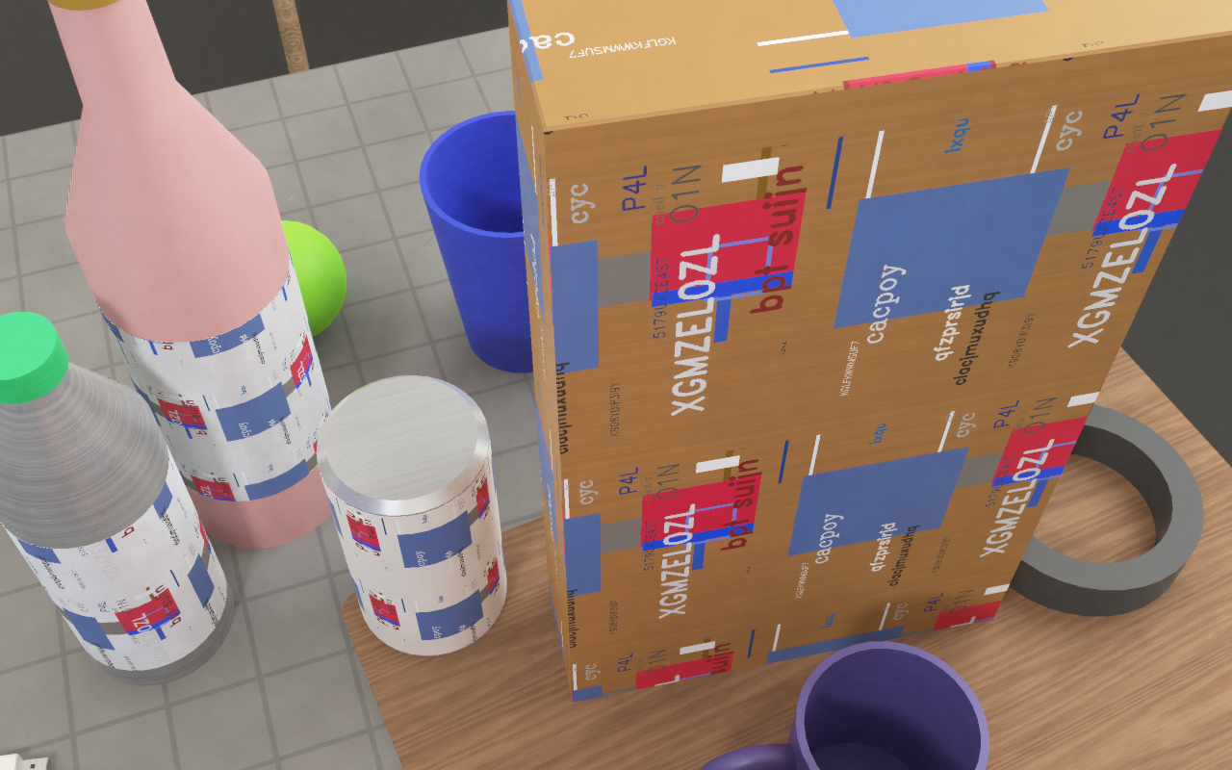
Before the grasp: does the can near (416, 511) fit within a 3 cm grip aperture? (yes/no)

no

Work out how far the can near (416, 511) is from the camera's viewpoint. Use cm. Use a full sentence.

The distance between the lens and the can near (416, 511) is 50.2 cm.

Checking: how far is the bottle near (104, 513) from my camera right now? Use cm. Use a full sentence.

The depth of the bottle near (104, 513) is 49.2 cm.

